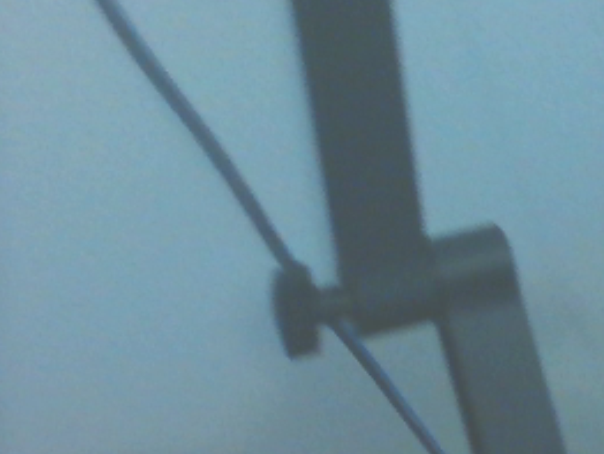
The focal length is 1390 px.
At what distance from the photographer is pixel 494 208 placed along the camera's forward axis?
2.033 ft

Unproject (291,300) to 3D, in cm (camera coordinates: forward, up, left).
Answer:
(43.6, -2.3, 0.3)

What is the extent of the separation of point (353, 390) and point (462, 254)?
0.833ft

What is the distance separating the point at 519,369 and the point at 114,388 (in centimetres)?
25.9

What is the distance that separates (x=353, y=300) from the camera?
1.375ft

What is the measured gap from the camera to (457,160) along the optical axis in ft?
1.967

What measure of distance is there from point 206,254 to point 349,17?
21.5 centimetres

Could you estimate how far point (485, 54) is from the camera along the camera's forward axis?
1.876 feet

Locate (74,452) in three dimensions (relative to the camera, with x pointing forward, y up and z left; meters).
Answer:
(0.645, -0.105, 0.105)

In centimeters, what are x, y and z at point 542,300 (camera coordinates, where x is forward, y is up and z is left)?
(65.8, -3.5, -11.4)

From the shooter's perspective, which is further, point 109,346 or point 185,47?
point 109,346

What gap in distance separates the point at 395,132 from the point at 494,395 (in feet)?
0.277

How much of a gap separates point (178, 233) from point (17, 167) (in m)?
0.073

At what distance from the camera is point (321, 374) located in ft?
2.121

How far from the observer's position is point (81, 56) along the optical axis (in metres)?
0.529

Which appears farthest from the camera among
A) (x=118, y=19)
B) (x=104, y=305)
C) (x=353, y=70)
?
(x=104, y=305)

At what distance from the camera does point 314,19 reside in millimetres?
399

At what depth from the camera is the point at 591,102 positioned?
1.961 ft

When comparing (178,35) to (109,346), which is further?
(109,346)

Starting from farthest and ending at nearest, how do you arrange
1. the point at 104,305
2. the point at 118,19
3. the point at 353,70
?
the point at 104,305, the point at 118,19, the point at 353,70

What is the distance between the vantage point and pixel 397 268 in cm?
42.2

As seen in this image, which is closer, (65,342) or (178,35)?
(178,35)

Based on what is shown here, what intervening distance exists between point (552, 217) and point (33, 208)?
23.1cm
